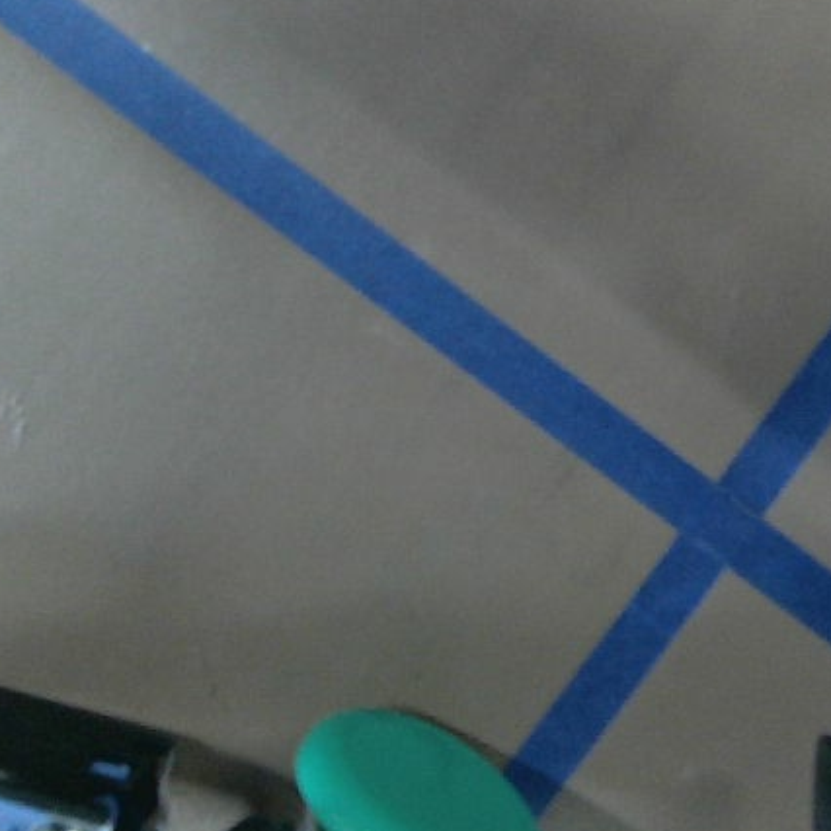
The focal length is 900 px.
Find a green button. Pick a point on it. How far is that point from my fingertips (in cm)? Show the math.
Where the fingertips would meet: pixel (543, 751), depth ≈ 16.0 cm
Green button: pixel (418, 814), depth ≈ 12.9 cm
Forward = object depth − fingertip depth = 12.9 − 16.0 = -3.1 cm
Right of the fingertips ≈ -2.0 cm
Down from the fingertips ≈ -0.2 cm
Total distance = √(forward² + right² + down²) = √((-3.1)² + (-2.0)² + (-0.2)²) = 3.7 cm
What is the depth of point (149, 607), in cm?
14.3
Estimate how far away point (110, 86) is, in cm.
13.7
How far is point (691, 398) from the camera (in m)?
0.147
